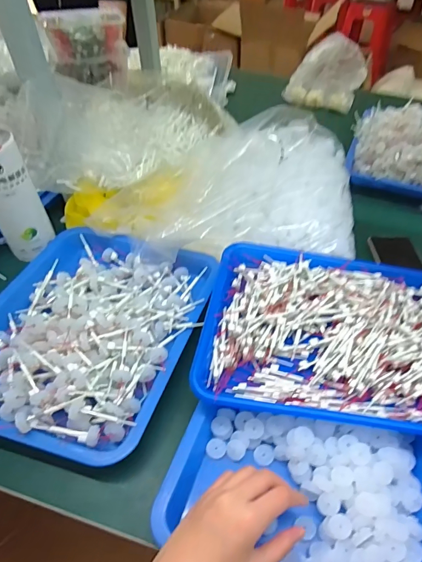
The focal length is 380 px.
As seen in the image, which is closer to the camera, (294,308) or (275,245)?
(294,308)

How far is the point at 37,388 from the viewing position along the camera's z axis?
41.3 cm

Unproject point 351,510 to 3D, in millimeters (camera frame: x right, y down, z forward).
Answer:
(133, 219, 328)

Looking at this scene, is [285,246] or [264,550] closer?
[264,550]

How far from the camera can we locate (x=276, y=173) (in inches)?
23.44

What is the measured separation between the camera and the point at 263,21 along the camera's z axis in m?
2.242

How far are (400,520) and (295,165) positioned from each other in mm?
485

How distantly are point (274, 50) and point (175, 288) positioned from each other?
7.430ft

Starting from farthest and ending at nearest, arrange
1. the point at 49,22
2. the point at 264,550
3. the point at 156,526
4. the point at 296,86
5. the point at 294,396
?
the point at 296,86, the point at 49,22, the point at 294,396, the point at 156,526, the point at 264,550

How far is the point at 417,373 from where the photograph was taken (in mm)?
388

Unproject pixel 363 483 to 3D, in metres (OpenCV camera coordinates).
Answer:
(0.148, 0.197, 0.338)

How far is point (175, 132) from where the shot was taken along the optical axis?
0.663 m

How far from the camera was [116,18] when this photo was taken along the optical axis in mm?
900

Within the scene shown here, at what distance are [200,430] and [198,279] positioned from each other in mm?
233

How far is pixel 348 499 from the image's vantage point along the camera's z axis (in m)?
0.336

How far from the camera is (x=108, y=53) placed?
92.1cm

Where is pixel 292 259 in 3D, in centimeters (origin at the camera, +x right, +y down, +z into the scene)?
(11.4, -2.8, 52.8)

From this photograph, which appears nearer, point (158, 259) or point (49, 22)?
point (158, 259)

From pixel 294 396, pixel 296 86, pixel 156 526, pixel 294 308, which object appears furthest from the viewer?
pixel 296 86

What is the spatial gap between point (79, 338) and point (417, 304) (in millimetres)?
418

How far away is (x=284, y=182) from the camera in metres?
0.587

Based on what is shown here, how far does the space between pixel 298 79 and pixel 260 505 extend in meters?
1.043

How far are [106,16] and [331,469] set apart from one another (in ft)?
3.237
